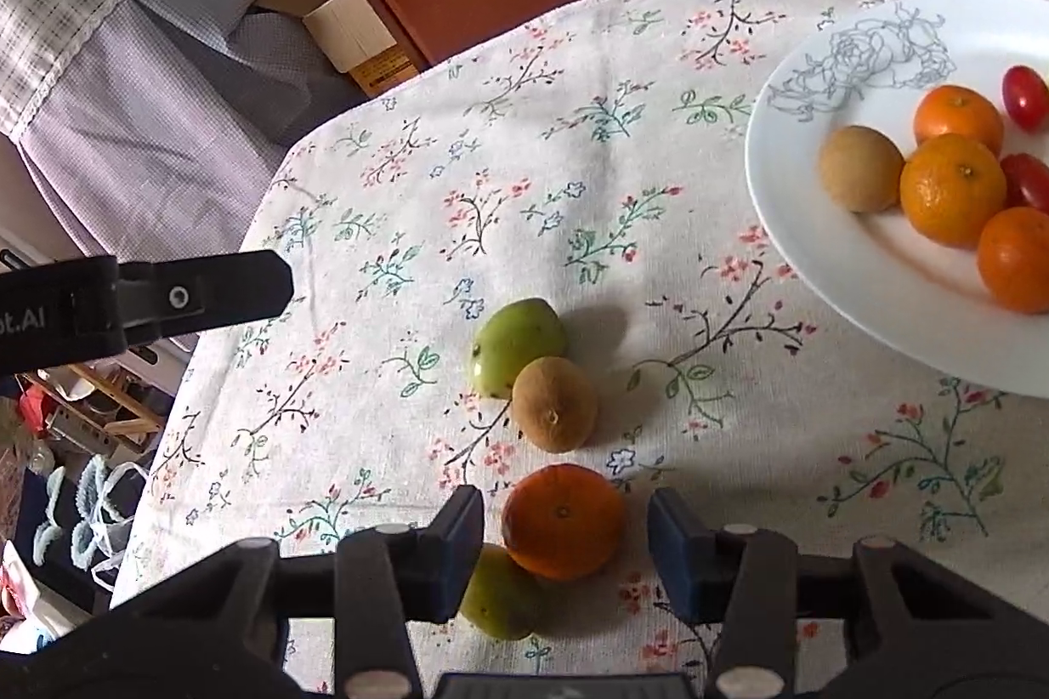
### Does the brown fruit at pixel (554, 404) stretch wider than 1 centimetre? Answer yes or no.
yes

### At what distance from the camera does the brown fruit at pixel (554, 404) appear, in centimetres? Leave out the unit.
18.8

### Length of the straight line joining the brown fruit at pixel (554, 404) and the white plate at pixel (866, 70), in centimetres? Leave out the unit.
18.6

